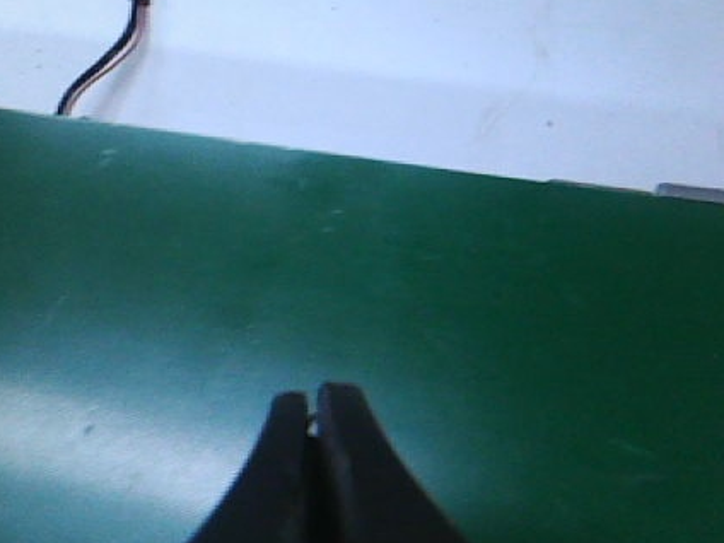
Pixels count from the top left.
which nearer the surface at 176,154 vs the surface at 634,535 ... The surface at 634,535.
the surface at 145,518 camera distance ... 248 mm.
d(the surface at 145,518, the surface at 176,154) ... 117 mm.
